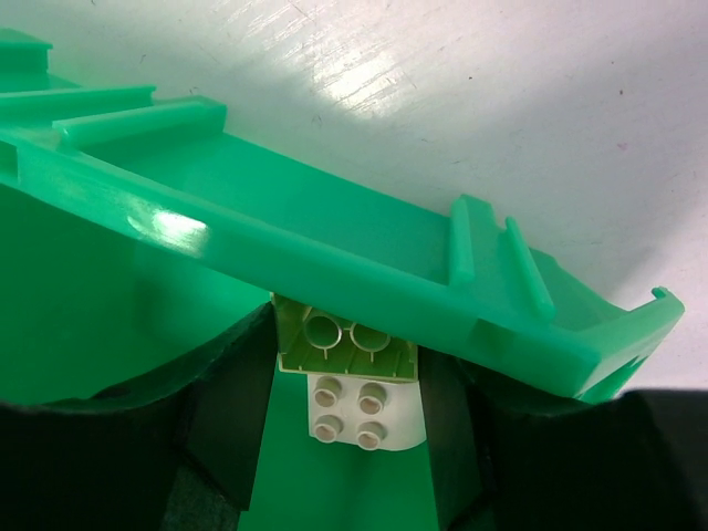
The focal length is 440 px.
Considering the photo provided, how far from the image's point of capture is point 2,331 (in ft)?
0.394

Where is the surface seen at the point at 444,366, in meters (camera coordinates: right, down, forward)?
(0.018, 0.023, 0.098)

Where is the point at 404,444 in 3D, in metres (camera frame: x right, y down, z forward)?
(0.015, 0.067, 0.161)

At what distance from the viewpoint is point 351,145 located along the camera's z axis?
139mm

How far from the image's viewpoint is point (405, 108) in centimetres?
13.2

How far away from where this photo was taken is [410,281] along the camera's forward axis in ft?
0.236

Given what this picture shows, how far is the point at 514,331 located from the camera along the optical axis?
2.77 inches

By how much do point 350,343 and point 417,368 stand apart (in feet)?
0.079

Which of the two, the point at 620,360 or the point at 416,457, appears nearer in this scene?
the point at 620,360

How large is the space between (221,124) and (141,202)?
7.8 cm

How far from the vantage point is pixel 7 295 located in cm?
11.7

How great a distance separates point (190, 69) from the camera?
0.139 metres

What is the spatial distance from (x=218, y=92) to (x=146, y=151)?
0.157 feet

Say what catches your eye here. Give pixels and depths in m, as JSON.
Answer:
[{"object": "white brick", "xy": [360, 413], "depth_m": 0.154}, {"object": "yellow-green brick", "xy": [345, 346], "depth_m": 0.147}]

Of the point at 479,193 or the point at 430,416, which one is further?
the point at 479,193

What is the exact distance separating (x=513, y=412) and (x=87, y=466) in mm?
56

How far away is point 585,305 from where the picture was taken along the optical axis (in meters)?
0.101
